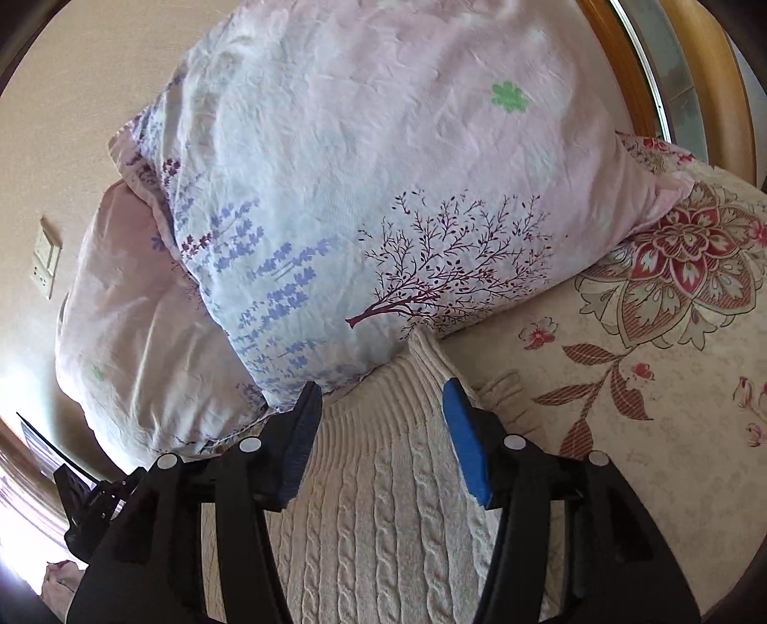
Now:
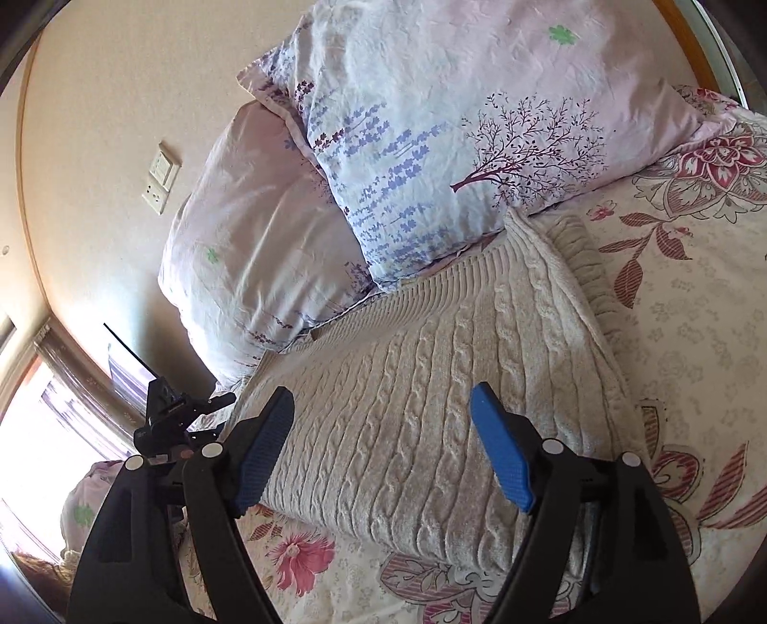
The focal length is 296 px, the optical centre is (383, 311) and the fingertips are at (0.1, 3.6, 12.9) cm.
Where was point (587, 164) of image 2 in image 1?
[526, 281]
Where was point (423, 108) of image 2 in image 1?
[306, 213]
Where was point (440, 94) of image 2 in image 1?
[330, 192]
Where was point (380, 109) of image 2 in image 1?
[253, 208]
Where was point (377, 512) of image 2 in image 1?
out of view
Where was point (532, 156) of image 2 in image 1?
[454, 281]
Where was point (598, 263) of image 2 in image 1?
[538, 427]
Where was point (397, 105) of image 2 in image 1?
[272, 206]
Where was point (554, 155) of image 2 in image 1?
[484, 277]
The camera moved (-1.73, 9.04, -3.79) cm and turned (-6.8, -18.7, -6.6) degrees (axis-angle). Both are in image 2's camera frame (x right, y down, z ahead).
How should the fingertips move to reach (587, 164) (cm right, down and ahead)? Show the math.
Match in image 1: (526, 281)
Lens distortion: too large to triangulate
Estimated depth ≈ 16.6 cm
Right of the camera ≈ 15.8 cm
Down from the camera ≈ -11.3 cm
From the fingertips = (right, down, depth) - fingertips = (15.8, -11.3, 16.6) - (0.1, 3.6, 12.9) = (15.7, -14.9, 3.7) cm
If I closed now, would that point be between the fingertips? no
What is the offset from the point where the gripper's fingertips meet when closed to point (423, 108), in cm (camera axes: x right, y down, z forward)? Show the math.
Match in image 1: (306, 213)
Lens distortion: too large to triangulate
Estimated depth ≈ 21.0 cm
Right of the camera ≈ 3.5 cm
Down from the camera ≈ -17.5 cm
From the fingertips = (right, down, depth) - fingertips = (3.5, -17.5, 21.0) - (0.1, 3.6, 12.9) = (3.4, -21.1, 8.1) cm
If I closed now, would that point be between the fingertips? no
